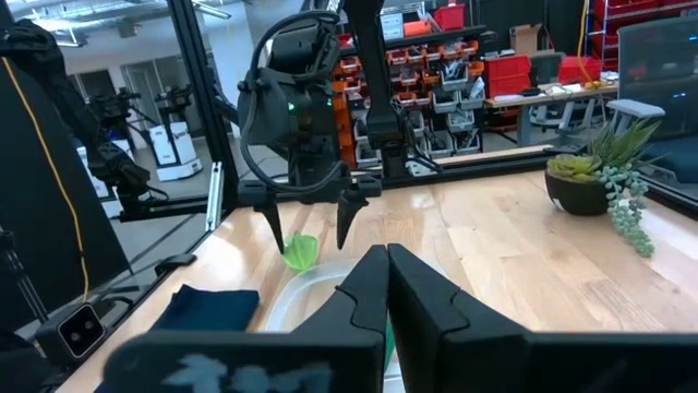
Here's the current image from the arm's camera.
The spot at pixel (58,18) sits 4087 mm from the camera.
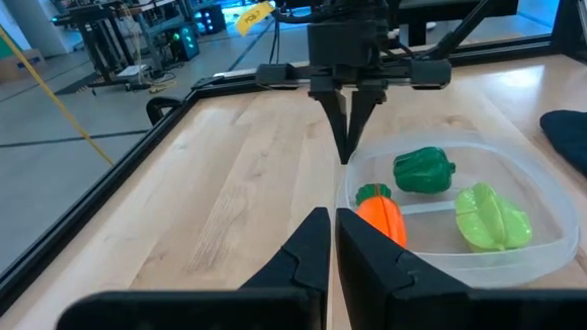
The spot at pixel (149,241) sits 361 mm from the camera.
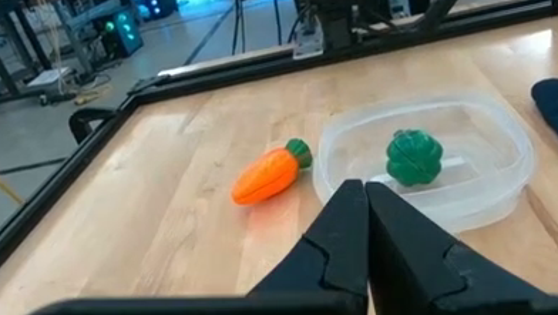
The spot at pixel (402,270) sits 73 mm from the camera.
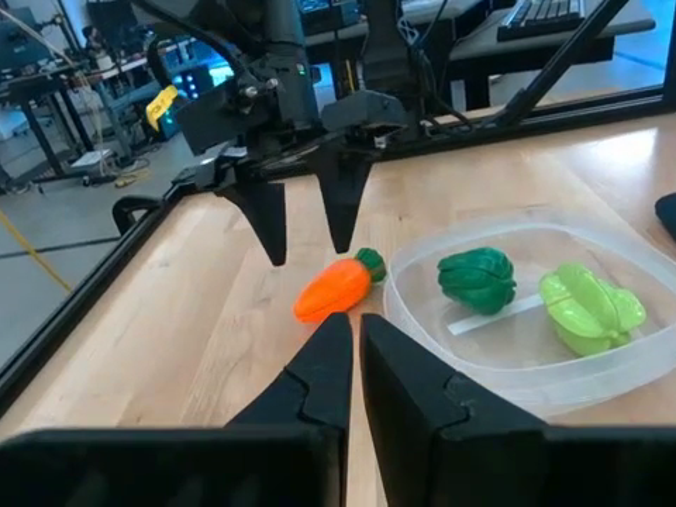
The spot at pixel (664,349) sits 265 mm from the camera.
